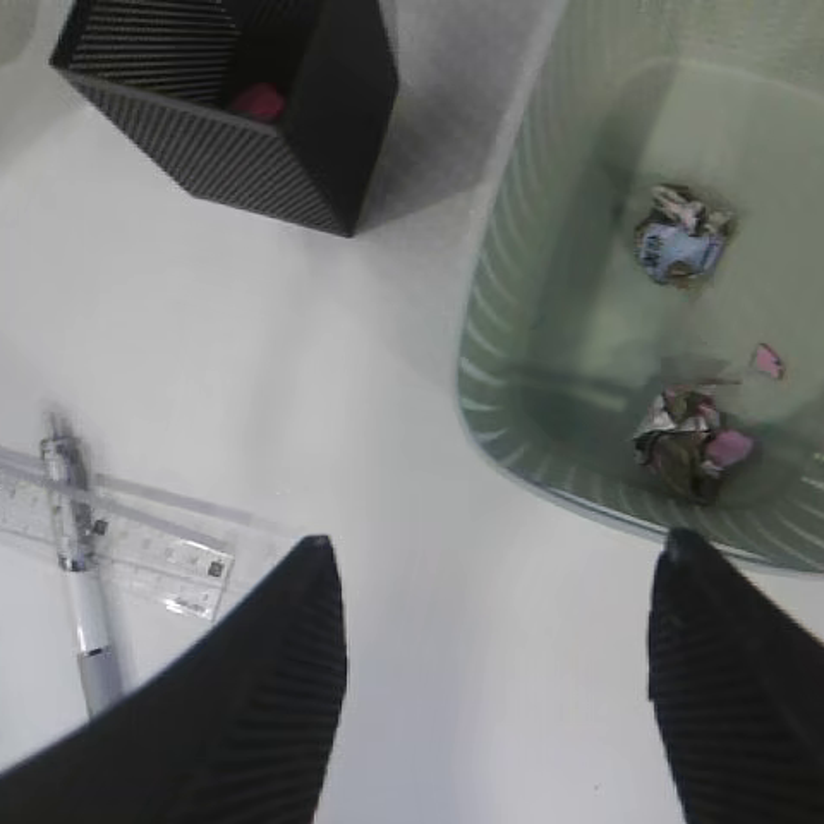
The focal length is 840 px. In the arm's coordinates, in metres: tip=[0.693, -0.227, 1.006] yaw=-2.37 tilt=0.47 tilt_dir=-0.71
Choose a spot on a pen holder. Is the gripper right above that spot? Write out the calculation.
Pen holder: at (170, 72)
Where the gripper would land: (503, 485)
Error right in the picture ≈ -0.119 m
Error up in the picture ≈ 0.143 m
Picture right, in the arm's axes = (cos(yaw), sin(yaw)) = (cos(-2.37), sin(-2.37)) = (-0.717, -0.697)
Picture up, in the arm's axes = (-sin(yaw), cos(yaw)) = (0.697, -0.717)
Move = error right · picture right + error up · picture up = -0.119 · (-0.717, -0.697) + 0.143 · (0.697, -0.717) = (0.185, -0.020) m
Target = tip + move = (0.693, -0.227) + (0.185, -0.020) = (0.878, -0.247) m
Length of the move = √(0.185² + (-0.020)²) = 0.186 m
Lined up (within 0.02 m)? 0.186 ≥ 0.02, so no
